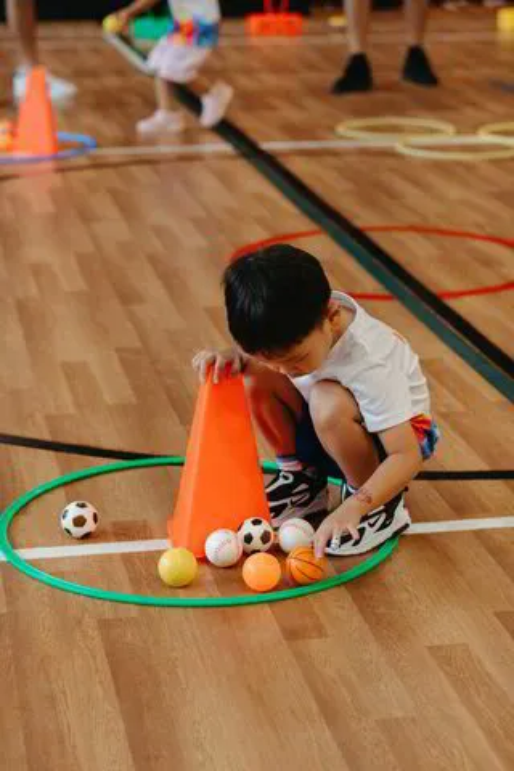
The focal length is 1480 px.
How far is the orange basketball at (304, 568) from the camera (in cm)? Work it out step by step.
Endpoints: (286, 565), (325, 565)
Real span: about 6.8 cm
Apparent span = 325 - 286 = 39 px
Depth = focal length * real span / apparent span = 1480 * 6.8 / 39 = 258.1 cm
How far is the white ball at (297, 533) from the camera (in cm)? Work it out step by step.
Endpoints: (277, 535), (314, 535)
Real span: about 6.7 cm
Apparent span = 314 - 277 = 37 px
Depth = focal length * real span / apparent span = 1480 * 6.7 / 37 = 268.0 cm
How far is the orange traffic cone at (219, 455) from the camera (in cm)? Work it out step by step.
Endpoints: (239, 373), (199, 558)
Real span: about 34.4 cm
Apparent span = sqrt((239 - 199)^2 + (558 - 373)^2) = 189 px
Depth = focal length * real span / apparent span = 1480 * 34.4 / 189 = 269.4 cm
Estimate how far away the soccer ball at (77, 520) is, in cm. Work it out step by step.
Endpoints: (79, 500), (79, 539)
Real span: about 7.1 cm
Apparent span = 539 - 500 = 39 px
Depth = focal length * real span / apparent span = 1480 * 7.1 / 39 = 269.4 cm
